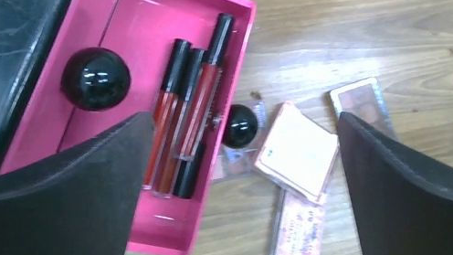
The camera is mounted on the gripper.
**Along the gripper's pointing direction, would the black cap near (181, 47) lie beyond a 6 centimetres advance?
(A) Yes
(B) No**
(A) Yes

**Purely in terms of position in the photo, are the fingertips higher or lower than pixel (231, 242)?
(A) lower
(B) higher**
(B) higher

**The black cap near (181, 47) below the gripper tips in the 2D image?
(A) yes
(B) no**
(B) no

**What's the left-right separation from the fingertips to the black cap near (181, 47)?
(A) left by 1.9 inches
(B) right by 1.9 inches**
(A) left by 1.9 inches

